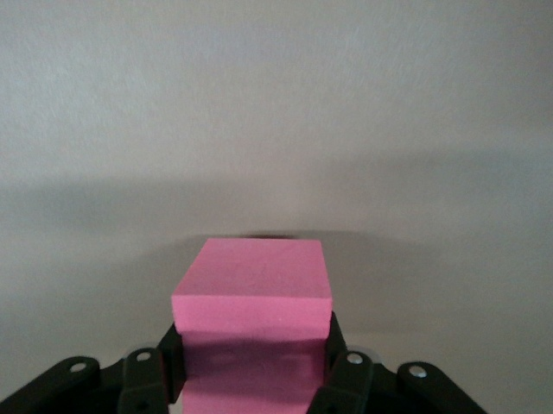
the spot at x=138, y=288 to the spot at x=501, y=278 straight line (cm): 23.4
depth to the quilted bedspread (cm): No quilted bedspread in this image.
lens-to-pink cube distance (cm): 12.3
